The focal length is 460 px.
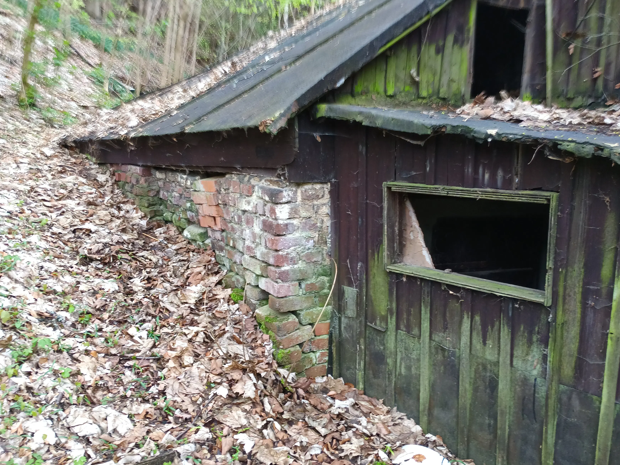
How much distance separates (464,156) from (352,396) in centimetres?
221

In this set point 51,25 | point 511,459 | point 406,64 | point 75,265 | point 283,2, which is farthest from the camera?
point 283,2

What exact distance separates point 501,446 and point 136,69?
12.1m

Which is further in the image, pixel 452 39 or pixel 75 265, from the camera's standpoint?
pixel 75 265

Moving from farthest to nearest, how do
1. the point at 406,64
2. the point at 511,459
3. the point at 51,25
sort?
the point at 51,25 → the point at 406,64 → the point at 511,459

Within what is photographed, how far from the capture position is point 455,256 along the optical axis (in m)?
5.04

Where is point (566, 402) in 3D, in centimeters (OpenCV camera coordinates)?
(152, 101, 274)

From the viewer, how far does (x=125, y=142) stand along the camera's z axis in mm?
6126

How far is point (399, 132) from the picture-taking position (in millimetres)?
3292

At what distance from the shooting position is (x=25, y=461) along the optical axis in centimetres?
261

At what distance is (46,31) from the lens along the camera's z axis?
11.1 metres

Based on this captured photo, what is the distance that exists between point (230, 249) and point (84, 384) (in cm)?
186

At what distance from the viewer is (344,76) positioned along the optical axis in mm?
3426

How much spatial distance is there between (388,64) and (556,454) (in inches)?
115

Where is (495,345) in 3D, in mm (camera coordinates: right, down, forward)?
(1218, 748, 3042)

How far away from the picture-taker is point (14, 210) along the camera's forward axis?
5135mm

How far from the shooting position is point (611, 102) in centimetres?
304

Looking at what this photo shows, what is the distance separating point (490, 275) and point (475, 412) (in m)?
2.32

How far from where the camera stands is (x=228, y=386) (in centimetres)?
352

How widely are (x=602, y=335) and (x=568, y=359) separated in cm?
25

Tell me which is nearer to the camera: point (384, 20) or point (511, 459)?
point (511, 459)

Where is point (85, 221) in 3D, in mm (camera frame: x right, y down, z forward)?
(-2705, -132, 5464)

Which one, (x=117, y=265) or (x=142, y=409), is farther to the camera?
(x=117, y=265)
